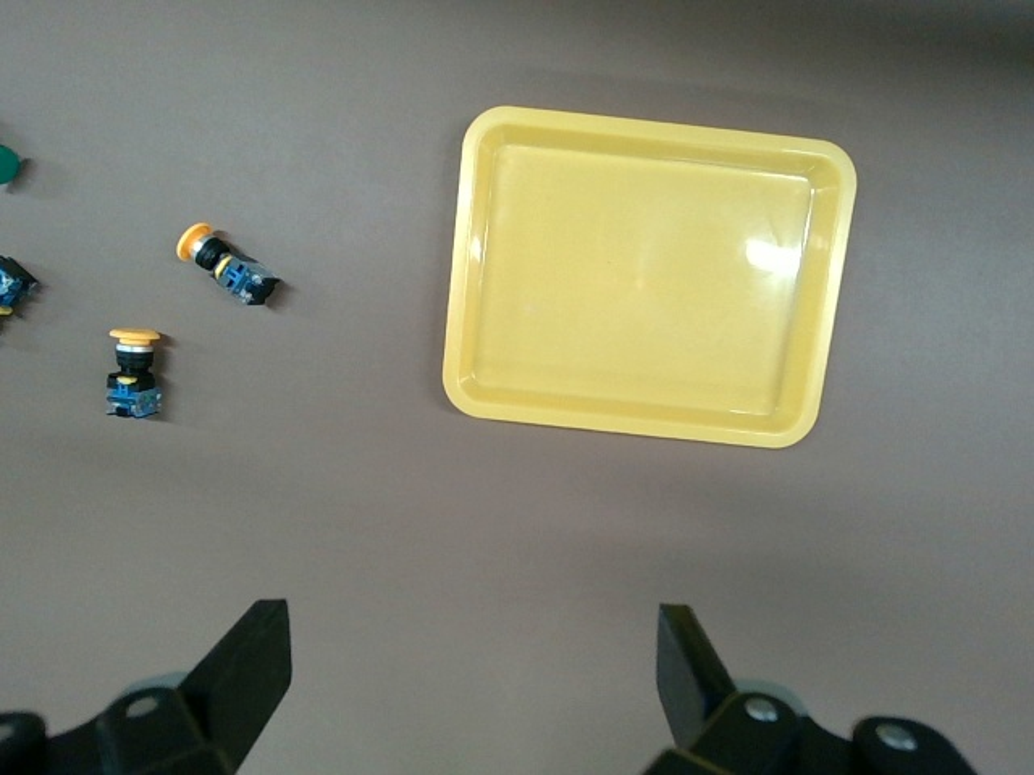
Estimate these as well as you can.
1. Determine the physical width of the yellow tray. (Unit: inches) A rough figure will do. Use a full sentence.
The span of the yellow tray from edge to edge is 13 inches.
